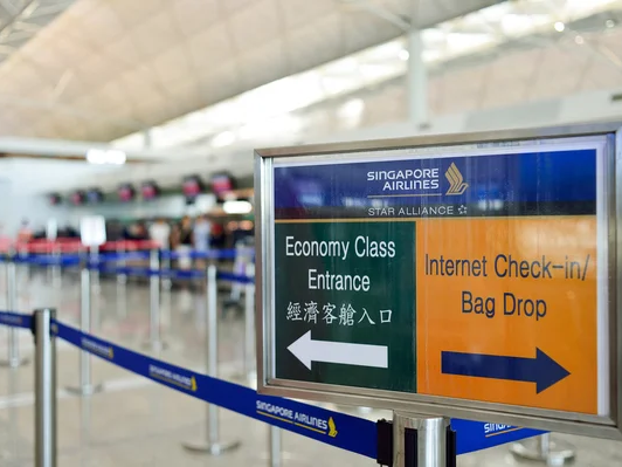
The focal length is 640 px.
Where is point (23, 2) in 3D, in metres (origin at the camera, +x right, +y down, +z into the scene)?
(-6.50, -5.22, 14.27)

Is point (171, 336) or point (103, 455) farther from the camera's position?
point (171, 336)

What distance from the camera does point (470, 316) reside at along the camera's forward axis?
1.68 meters

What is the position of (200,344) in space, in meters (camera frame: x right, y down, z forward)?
(-1.50, 1.50, 8.57)

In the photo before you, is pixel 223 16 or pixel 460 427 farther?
pixel 223 16

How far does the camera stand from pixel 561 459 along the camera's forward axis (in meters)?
4.49

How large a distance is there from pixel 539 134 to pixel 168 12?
22124mm

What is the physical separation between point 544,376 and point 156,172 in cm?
2205

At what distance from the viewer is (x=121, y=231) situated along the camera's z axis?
84.4 feet

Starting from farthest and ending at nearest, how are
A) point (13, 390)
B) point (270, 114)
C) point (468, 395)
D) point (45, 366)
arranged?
1. point (270, 114)
2. point (13, 390)
3. point (45, 366)
4. point (468, 395)

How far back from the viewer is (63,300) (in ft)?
47.0

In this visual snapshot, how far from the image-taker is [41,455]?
348cm

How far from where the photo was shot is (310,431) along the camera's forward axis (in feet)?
7.22

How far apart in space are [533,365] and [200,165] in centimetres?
1879

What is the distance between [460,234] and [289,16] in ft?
64.3

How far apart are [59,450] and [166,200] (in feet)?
63.5

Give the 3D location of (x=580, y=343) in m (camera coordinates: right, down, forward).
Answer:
(0.66, 0.27, 1.56)

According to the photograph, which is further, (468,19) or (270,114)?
(270,114)

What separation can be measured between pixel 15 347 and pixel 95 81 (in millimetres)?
23461

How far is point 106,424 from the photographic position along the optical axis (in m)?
5.29

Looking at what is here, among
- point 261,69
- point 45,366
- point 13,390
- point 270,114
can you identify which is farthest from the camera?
point 270,114

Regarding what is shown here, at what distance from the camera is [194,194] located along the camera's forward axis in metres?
20.4

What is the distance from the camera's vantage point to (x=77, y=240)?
28.8 meters
